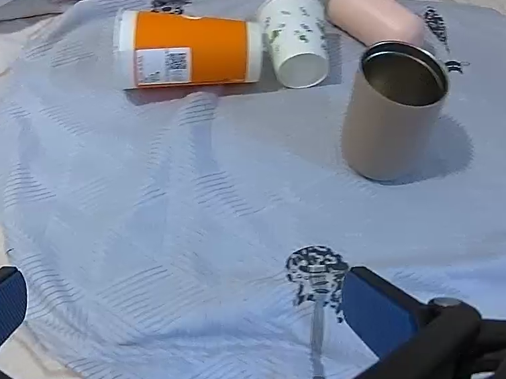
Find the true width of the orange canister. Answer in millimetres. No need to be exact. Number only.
65
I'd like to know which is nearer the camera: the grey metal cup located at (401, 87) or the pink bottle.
grey metal cup
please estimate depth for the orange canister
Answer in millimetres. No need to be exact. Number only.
449
